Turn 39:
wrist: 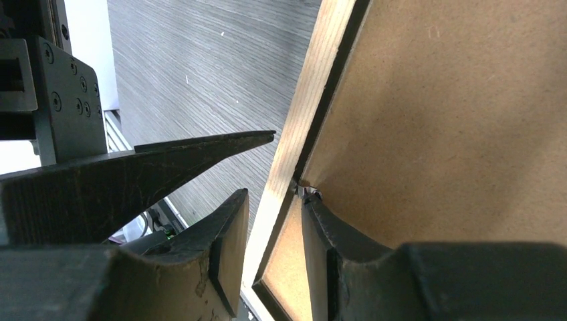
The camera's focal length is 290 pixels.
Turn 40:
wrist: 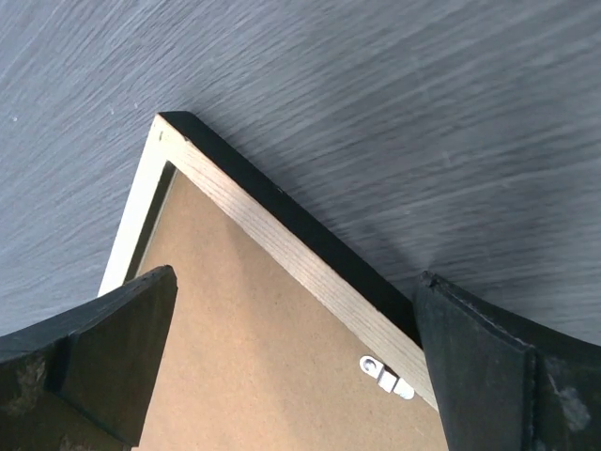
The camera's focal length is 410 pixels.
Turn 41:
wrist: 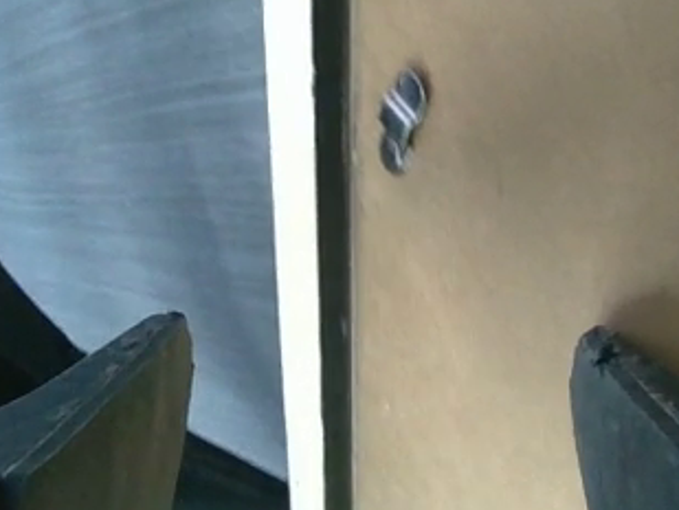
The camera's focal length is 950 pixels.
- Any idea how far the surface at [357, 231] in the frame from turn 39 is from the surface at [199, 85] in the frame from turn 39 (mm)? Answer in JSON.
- {"value_mm": 187}
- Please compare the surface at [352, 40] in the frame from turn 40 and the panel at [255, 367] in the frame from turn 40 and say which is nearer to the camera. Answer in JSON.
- {"value": "surface at [352, 40] in the frame from turn 40"}
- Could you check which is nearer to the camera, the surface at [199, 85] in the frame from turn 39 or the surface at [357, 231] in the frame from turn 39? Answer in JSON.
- {"value": "surface at [357, 231] in the frame from turn 39"}
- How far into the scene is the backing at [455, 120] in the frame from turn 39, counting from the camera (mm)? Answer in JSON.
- {"value_mm": 92}
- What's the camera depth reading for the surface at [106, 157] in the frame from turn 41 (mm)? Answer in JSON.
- {"value_mm": 312}
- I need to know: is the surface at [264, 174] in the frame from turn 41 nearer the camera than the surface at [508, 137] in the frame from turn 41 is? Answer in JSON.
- {"value": false}
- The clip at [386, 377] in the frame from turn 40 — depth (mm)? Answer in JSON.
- {"value_mm": 159}
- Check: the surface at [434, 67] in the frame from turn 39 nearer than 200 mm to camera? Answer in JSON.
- {"value": true}
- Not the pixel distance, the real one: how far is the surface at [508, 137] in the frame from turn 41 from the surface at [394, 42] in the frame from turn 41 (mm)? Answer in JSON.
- {"value_mm": 29}
